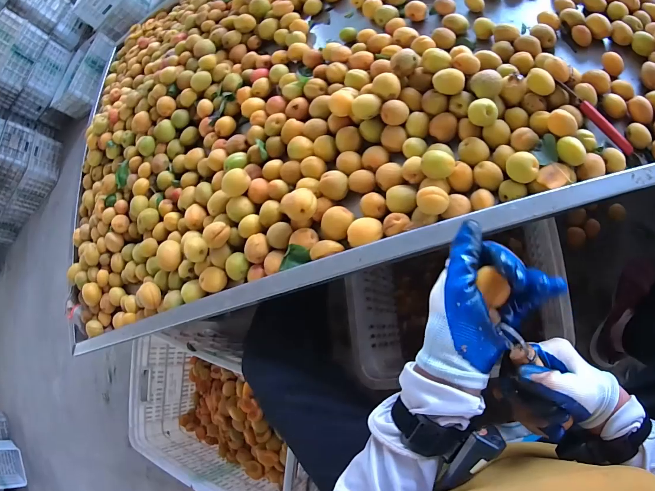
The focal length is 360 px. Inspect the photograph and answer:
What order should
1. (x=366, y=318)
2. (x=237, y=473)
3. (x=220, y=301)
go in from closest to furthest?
1. (x=220, y=301)
2. (x=366, y=318)
3. (x=237, y=473)

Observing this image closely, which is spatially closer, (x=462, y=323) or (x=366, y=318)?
(x=462, y=323)

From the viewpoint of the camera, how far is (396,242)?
412mm

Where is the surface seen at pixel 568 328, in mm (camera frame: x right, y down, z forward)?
(362, 124, 452)

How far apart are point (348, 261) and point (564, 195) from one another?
0.873 ft

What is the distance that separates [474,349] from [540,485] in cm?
14.6

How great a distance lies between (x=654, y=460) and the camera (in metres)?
0.208

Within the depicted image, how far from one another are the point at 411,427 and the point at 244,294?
0.290 m

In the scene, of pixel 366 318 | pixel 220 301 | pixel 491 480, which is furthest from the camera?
pixel 366 318

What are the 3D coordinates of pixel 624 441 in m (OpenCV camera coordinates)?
(0.292, 0.197, 0.232)

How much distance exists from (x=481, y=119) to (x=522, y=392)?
1.055 ft

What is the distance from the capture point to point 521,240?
0.719 metres

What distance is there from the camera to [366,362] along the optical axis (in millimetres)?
594

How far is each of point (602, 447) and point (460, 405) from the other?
0.618 ft

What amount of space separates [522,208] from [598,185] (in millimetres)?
103

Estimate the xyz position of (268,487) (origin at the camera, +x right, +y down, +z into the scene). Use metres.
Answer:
(-0.174, 0.596, 0.755)

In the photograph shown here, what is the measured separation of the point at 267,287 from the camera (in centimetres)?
47.3

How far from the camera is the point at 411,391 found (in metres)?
0.295

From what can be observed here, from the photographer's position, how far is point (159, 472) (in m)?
1.094

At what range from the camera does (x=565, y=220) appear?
65.8cm

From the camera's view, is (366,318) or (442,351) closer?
(442,351)

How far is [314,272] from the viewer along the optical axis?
17.74 inches
